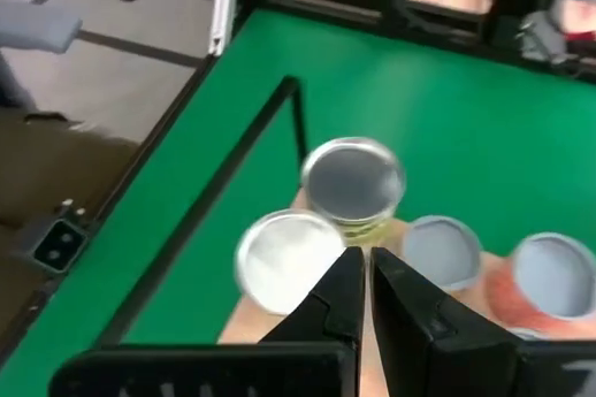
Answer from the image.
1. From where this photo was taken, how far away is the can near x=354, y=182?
Approximately 25 cm
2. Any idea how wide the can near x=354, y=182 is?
Approximately 7 cm
